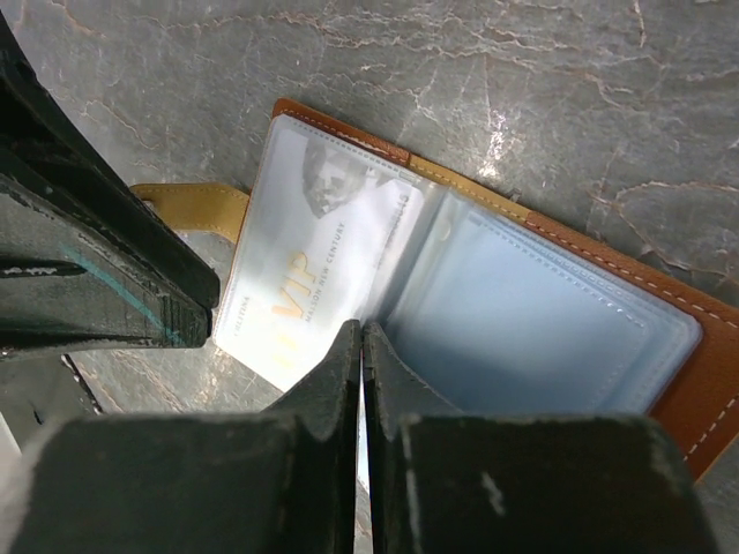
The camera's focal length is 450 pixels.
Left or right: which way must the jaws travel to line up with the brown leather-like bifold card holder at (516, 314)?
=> right
